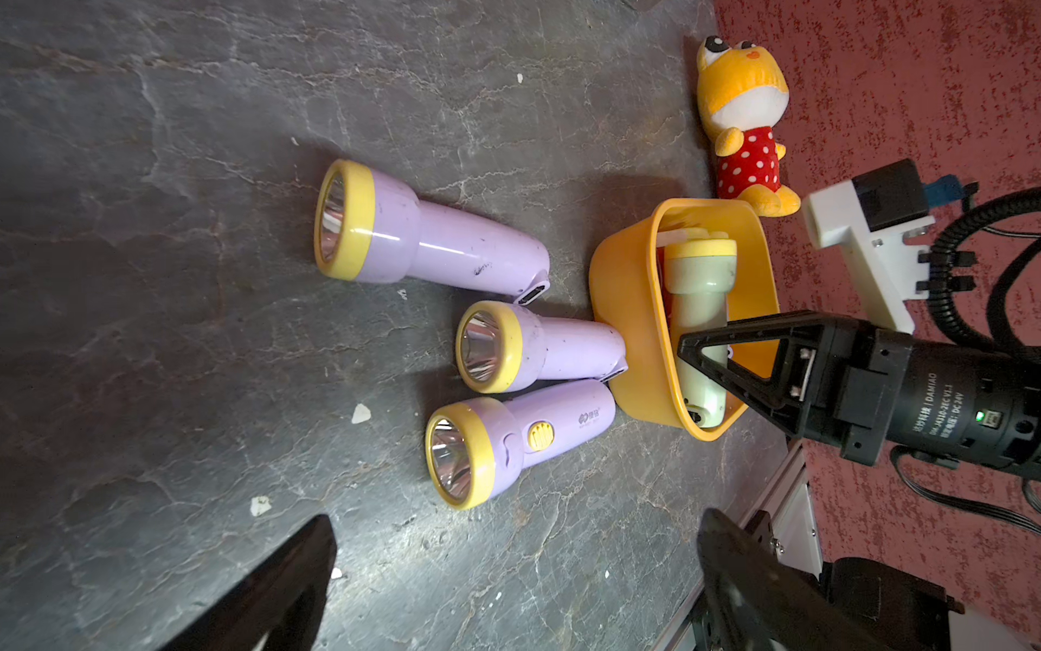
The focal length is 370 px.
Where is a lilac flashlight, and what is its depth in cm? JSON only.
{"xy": [489, 437], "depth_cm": 16.4}
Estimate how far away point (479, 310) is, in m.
0.192
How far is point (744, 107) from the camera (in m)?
0.418
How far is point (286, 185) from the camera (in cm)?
16.3
